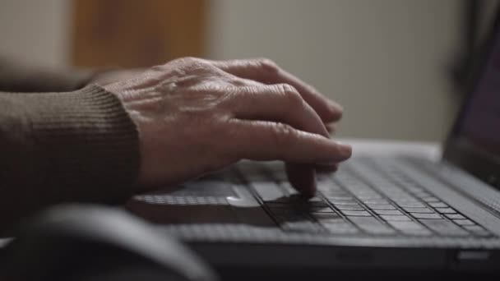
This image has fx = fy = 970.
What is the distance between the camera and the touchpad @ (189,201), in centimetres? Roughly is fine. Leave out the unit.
54
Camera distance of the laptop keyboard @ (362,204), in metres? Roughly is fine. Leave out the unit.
0.56
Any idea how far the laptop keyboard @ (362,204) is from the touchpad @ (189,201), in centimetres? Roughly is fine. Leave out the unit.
10
